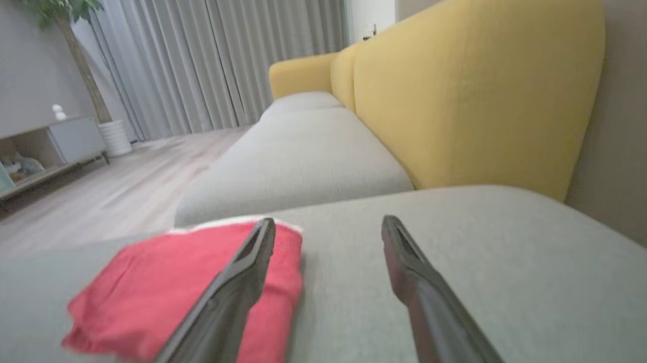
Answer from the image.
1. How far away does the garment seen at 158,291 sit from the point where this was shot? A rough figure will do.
20 cm
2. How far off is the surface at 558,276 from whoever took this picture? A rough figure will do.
23 cm
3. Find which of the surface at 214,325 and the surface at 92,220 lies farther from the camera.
the surface at 92,220
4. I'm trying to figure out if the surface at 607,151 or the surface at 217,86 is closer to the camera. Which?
the surface at 607,151
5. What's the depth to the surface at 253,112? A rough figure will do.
353 cm
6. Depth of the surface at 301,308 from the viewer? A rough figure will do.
22 cm
